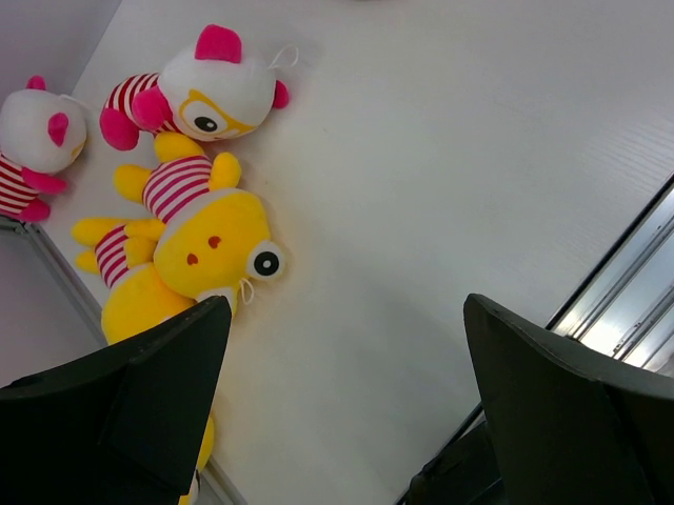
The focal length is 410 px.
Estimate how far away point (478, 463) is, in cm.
21.1
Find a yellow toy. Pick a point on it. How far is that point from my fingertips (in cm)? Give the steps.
Where the fingertips would meet: at (344, 306), depth ≈ 14.9 cm
Yellow toy: at (209, 226), depth ≈ 37.2 cm
Forward = object depth − fingertip depth = 37.2 − 14.9 = 22.3 cm
Right of the fingertips ≈ -12.2 cm
Down from the fingertips ≈ -4.3 cm
Total distance = √(forward² + right² + down²) = √(22.3² + (-12.2)² + (-4.3)²) = 25.8 cm
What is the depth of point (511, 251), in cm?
33.9
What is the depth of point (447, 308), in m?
0.355
